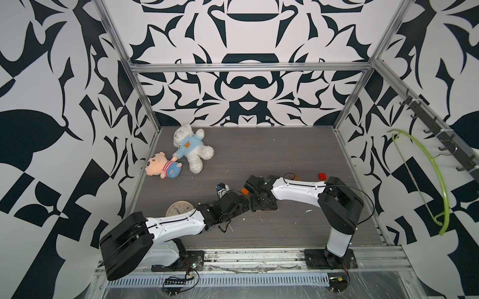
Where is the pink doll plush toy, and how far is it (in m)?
(171, 168), 0.945 m
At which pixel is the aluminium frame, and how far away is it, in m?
(216, 261), 0.763 m
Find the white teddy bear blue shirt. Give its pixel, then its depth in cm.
(195, 151), 101.8 cm
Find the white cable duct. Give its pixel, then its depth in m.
(297, 279), 0.720 m
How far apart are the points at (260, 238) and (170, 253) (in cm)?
38.2
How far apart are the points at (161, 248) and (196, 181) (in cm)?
43.1
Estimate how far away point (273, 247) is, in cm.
79.0
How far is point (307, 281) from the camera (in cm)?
71.4
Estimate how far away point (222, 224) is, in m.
0.851
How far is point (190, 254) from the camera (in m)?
0.757
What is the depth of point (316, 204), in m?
0.519
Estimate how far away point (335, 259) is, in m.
0.658
